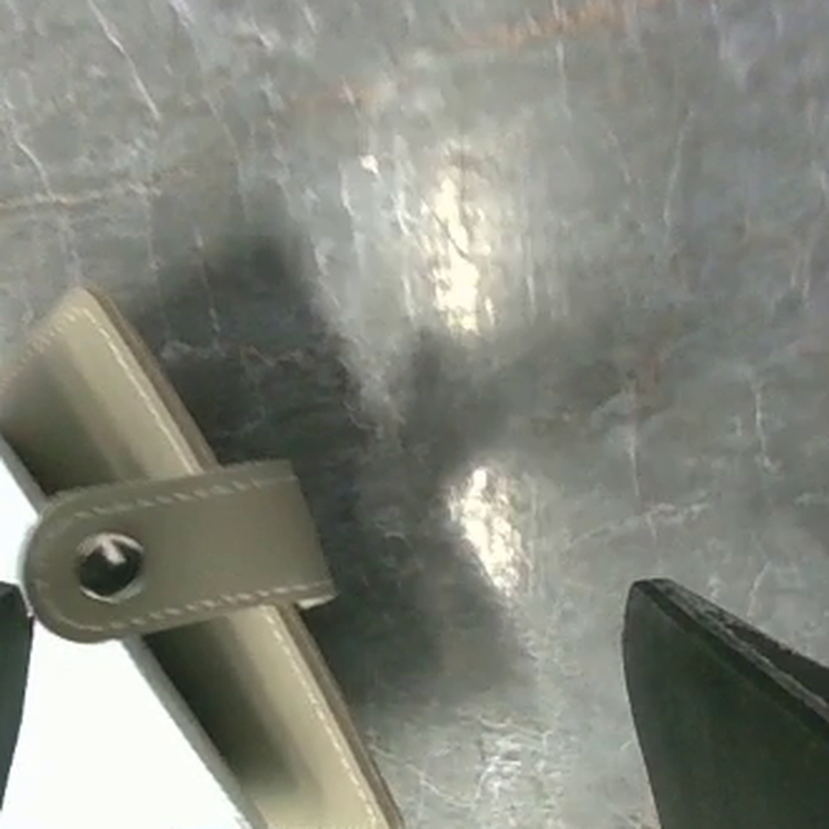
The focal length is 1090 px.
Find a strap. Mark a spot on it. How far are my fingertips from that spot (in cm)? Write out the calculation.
Where the fingertips would meet: at (326, 605), depth ≈ 14.9 cm
Strap: at (159, 552), depth ≈ 15.2 cm
Forward = object depth − fingertip depth = 15.2 − 14.9 = 0.3 cm
Right of the fingertips ≈ -2.4 cm
Down from the fingertips ≈ -0.7 cm
Total distance = √(forward² + right² + down²) = √(0.3² + (-2.4)² + (-0.7)²) = 2.5 cm
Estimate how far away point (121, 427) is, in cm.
17.9
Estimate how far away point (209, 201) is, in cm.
19.5
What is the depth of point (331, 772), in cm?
17.4
